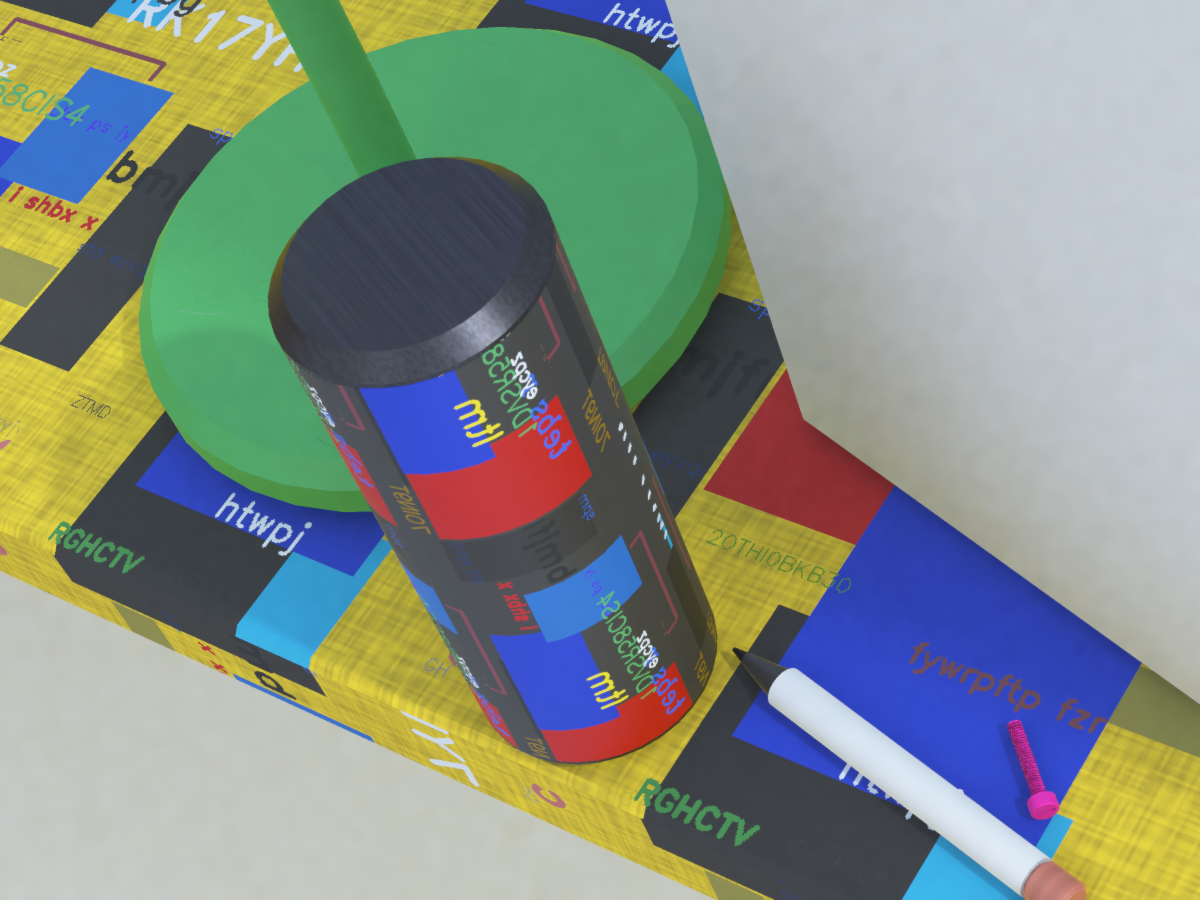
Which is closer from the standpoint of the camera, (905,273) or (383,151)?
(905,273)

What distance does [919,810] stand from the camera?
1.698 ft

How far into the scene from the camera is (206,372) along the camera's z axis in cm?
62.6

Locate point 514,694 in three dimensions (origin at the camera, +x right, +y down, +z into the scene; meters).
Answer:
(-0.017, 0.049, 0.531)

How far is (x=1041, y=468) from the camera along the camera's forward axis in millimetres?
503

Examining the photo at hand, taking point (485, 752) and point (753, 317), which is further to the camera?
point (753, 317)

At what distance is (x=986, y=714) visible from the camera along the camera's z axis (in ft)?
1.75

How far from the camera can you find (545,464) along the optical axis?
0.48 metres

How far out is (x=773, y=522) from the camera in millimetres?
578

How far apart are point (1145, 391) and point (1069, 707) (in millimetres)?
105

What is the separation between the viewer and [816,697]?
1.761ft

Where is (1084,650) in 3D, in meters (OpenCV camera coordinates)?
(0.098, 0.041, 0.538)

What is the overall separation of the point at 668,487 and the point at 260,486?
0.10m

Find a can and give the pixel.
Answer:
[497, 452]

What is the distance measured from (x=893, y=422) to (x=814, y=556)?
39 mm

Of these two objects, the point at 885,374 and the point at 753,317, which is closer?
the point at 885,374

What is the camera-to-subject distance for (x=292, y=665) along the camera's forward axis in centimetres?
59.4

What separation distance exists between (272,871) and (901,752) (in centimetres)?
100.2
